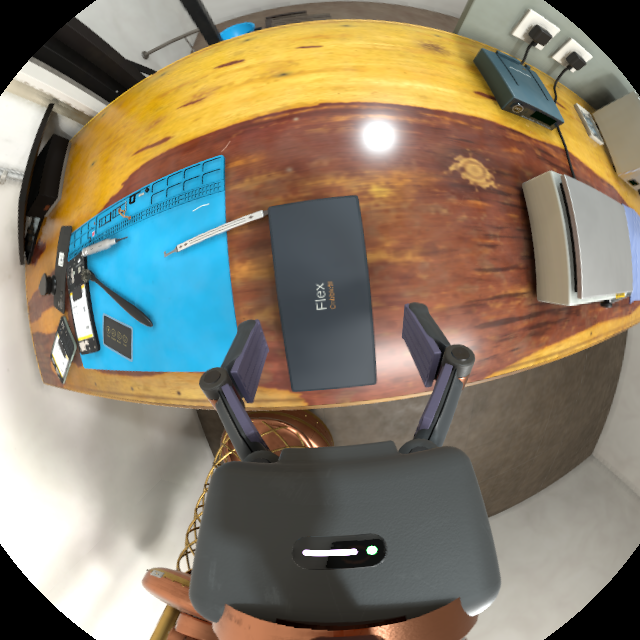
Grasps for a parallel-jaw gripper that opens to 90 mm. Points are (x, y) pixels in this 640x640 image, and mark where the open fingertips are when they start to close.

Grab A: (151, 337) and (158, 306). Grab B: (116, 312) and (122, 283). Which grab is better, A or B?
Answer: B

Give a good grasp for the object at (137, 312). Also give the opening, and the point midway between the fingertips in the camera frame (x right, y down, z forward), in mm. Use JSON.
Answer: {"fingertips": [[113, 305], [117, 284]], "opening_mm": 32, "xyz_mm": [-283, -35, 238]}

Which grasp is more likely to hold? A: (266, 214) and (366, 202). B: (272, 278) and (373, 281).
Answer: B

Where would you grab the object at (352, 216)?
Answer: [[274, 300], [376, 289]]

